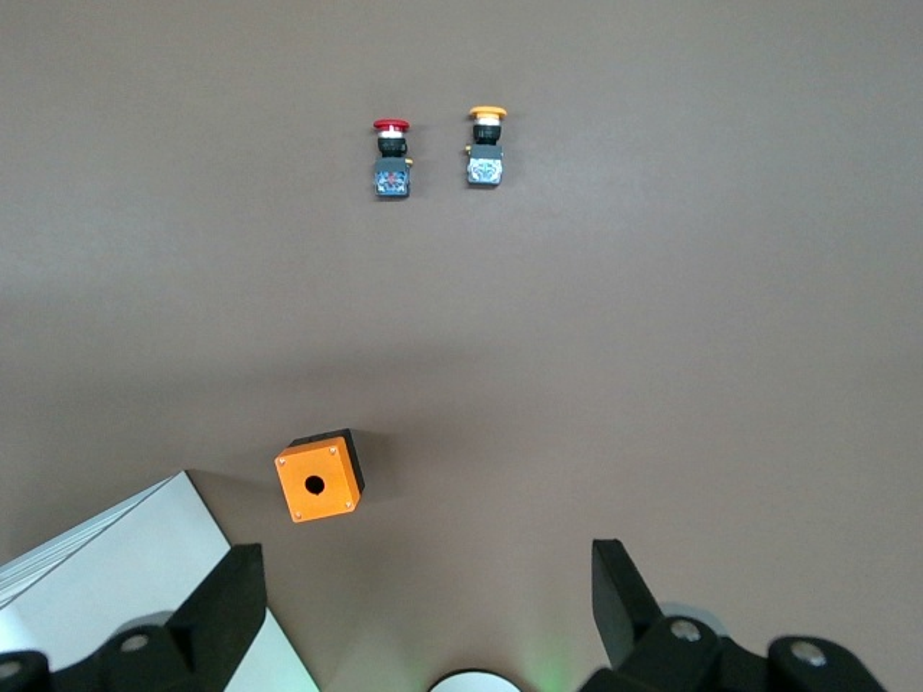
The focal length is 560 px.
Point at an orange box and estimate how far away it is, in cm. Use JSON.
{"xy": [319, 469], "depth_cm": 60.3}
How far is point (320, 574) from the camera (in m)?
0.693
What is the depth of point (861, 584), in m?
0.687
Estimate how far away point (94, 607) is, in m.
0.470
